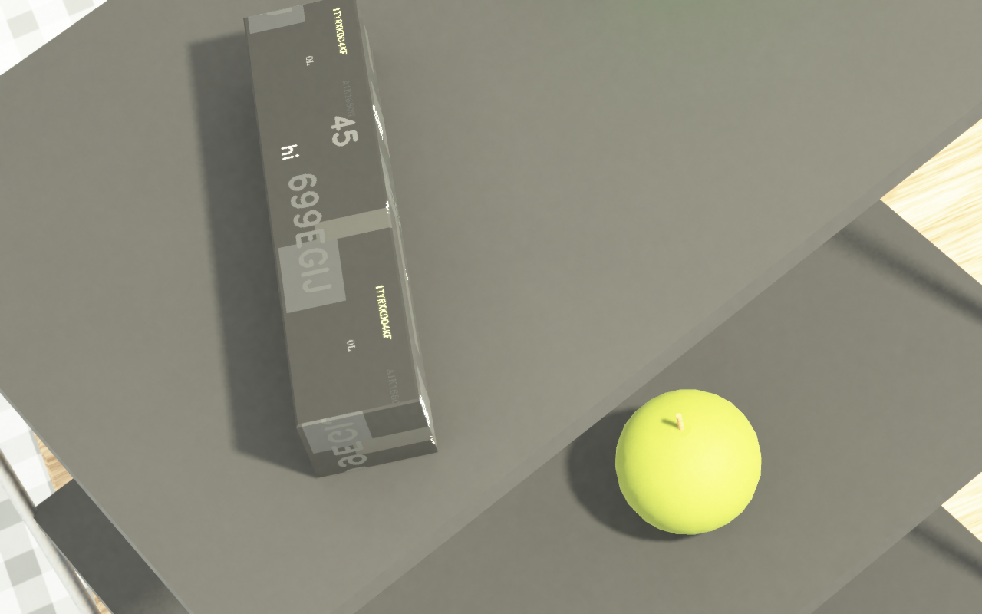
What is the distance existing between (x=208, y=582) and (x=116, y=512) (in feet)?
0.152

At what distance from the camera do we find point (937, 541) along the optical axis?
59.43 inches

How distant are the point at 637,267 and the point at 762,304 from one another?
299 millimetres

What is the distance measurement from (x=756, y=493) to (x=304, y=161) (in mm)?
326

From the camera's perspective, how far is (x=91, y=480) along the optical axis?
1002mm

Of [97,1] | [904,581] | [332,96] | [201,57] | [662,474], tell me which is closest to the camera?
[332,96]

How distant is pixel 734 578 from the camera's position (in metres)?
1.228

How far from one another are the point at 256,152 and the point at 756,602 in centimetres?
31.5

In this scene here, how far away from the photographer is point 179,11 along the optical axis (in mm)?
1115

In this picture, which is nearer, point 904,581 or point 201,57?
point 201,57

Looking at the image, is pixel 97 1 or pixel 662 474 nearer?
pixel 662 474

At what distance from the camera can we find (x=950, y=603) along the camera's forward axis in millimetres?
1488

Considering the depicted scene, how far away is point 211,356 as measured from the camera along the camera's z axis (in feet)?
3.355

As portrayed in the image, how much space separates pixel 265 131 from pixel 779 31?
0.198 m

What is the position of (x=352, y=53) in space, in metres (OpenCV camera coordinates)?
(-0.051, -0.094, 1.042)

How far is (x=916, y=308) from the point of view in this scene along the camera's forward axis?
1.288m

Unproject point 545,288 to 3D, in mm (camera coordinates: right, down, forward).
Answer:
(20, -7, 1015)

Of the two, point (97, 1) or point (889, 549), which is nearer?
point (889, 549)

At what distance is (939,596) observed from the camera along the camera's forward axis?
149.2 centimetres

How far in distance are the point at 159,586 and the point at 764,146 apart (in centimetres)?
39.2

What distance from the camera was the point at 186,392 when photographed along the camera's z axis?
3.333 feet

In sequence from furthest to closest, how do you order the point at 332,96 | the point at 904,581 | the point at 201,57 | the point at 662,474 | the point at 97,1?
the point at 97,1, the point at 904,581, the point at 662,474, the point at 201,57, the point at 332,96

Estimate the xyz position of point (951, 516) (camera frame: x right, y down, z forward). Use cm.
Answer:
(24.8, 11.3, 151.6)
